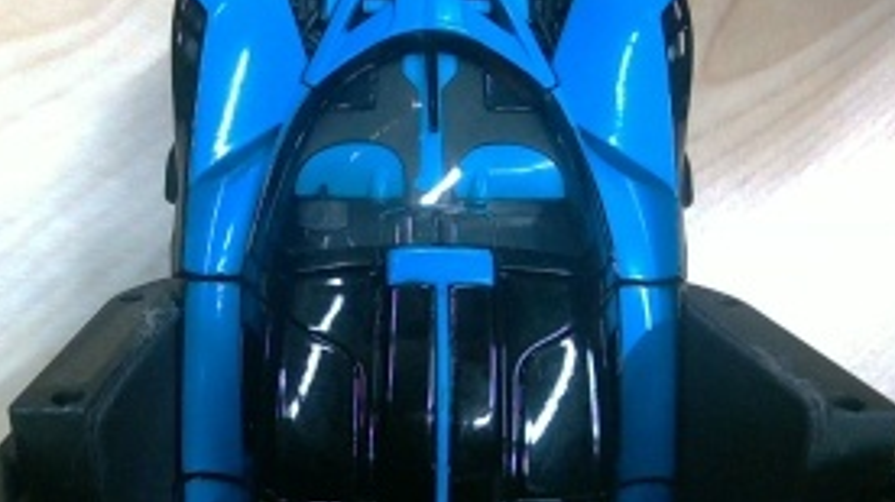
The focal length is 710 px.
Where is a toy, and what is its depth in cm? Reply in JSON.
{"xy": [488, 484], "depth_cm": 7.8}
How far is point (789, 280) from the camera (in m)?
0.139
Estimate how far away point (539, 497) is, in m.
0.079
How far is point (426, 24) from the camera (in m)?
0.085
